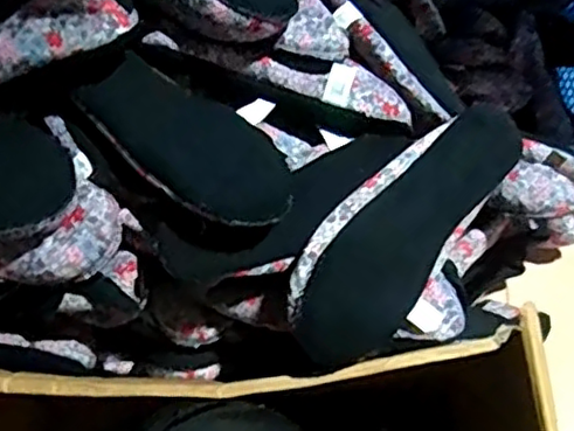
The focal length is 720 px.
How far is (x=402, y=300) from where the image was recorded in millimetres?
584

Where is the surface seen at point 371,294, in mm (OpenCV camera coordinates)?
(67, 63, 576)

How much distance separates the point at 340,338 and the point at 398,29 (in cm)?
30.6

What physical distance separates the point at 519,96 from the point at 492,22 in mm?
102

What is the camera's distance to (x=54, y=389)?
1.927 feet

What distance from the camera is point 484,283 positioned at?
2.891 feet

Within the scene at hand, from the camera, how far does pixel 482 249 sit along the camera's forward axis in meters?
0.812

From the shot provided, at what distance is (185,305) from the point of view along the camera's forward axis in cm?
65.4

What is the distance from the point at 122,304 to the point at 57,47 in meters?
0.207

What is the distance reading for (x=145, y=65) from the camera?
60.4 cm

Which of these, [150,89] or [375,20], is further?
[375,20]

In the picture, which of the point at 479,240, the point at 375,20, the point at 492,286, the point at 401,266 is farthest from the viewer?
the point at 492,286

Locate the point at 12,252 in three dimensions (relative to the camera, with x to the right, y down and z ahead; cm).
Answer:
(-19.9, 2.7, 52.9)

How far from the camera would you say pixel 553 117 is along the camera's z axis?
3.040 ft

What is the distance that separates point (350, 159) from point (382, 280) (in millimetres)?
115

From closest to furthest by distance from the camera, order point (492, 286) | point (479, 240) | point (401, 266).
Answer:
1. point (401, 266)
2. point (479, 240)
3. point (492, 286)

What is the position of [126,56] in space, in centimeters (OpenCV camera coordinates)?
(-13.3, -13.2, 60.1)

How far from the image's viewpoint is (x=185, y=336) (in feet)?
2.155

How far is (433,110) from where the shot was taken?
0.670m

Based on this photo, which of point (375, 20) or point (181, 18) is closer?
point (181, 18)

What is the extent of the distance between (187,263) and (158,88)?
15.3cm

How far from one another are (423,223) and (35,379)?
0.339m
